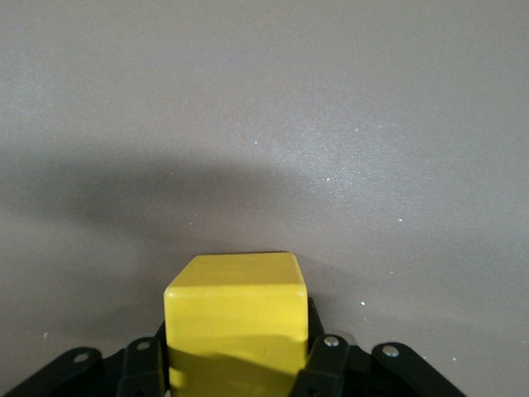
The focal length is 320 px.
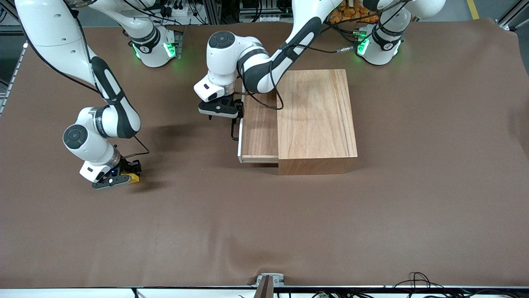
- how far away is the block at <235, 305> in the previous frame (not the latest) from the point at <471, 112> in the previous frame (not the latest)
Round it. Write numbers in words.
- fifteen centimetres
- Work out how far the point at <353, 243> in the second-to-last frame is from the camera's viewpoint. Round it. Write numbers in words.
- sixteen centimetres
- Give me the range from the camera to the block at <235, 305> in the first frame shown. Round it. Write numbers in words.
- eleven centimetres
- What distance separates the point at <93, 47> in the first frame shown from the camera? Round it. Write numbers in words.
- fifteen centimetres
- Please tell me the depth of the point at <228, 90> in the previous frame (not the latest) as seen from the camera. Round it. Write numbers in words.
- fifteen centimetres
